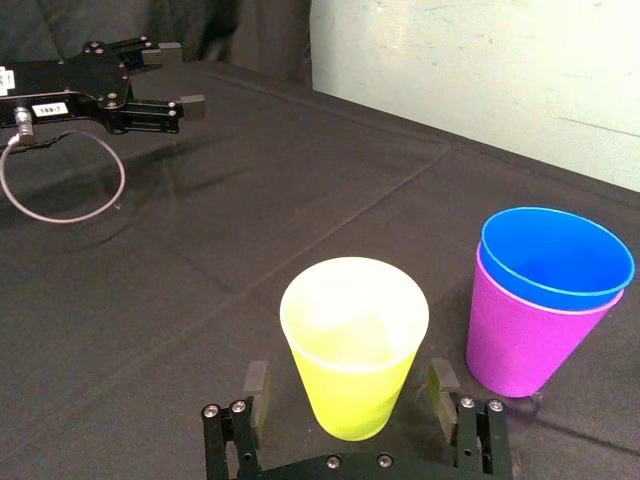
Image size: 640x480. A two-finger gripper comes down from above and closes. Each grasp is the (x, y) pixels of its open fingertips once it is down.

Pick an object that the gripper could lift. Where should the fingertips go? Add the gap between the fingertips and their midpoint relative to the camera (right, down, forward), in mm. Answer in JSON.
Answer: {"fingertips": [[265, 344], [442, 350]], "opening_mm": 84, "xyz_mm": [14, 48, 188]}

